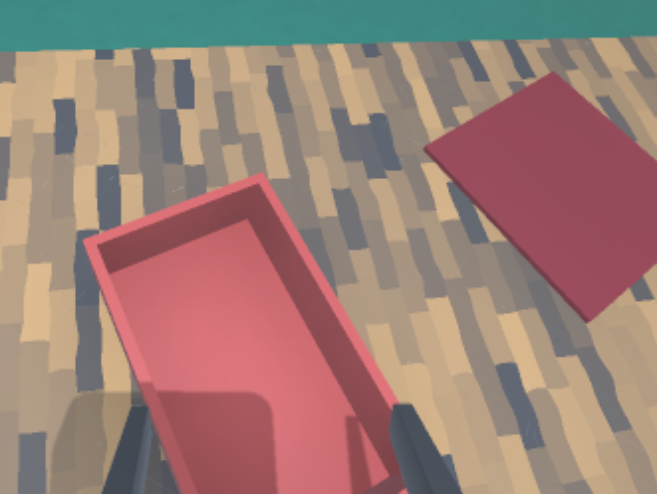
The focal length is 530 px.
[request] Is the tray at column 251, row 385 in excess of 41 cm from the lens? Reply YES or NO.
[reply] NO
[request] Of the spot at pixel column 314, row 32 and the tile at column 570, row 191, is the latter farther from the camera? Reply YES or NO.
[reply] NO
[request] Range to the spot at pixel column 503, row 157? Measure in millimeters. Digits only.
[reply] 271
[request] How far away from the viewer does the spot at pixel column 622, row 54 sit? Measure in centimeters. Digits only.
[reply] 33.2
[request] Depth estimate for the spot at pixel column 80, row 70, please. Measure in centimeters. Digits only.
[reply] 22.9
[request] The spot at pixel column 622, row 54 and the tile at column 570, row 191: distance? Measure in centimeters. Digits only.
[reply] 11.5
